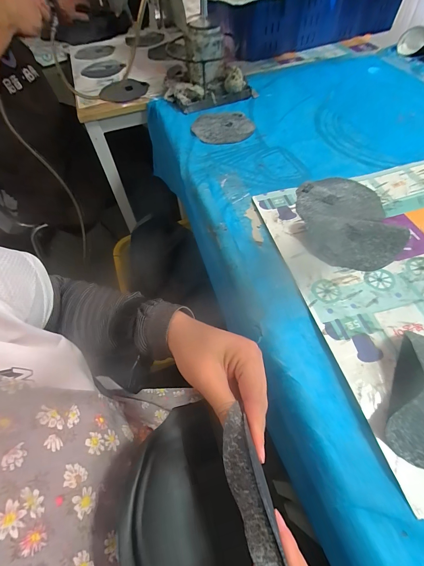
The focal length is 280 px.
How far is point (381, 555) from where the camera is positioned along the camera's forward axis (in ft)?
0.787

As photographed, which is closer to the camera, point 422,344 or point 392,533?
point 392,533

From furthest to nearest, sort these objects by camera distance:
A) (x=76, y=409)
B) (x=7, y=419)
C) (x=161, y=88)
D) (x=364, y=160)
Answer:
1. (x=161, y=88)
2. (x=364, y=160)
3. (x=76, y=409)
4. (x=7, y=419)

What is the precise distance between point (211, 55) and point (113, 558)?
0.955 m

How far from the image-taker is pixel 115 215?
3.494 feet

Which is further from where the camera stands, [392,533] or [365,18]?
[365,18]

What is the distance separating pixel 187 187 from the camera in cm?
59.1

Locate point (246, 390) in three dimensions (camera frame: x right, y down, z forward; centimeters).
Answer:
(2.9, 9.1, 23.1)

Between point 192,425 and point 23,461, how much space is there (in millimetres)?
130

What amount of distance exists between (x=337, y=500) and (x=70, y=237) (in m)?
1.128

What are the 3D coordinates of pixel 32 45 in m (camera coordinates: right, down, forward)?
(-0.649, -0.856, 0.992)

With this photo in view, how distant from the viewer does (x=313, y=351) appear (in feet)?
1.144

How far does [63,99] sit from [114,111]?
535 mm

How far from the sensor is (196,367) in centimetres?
25.0

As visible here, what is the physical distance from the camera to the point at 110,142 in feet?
2.784

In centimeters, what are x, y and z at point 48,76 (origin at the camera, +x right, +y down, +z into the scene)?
(-62.7, -79.2, 105.6)

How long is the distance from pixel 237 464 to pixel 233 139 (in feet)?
2.148

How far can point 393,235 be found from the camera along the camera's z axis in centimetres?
42.3

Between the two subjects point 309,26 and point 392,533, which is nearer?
point 392,533

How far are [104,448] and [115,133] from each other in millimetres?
882

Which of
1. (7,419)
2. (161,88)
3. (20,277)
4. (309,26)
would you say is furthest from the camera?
(309,26)

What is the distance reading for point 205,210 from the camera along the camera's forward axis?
51.7cm

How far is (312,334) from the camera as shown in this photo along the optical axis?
0.360 meters
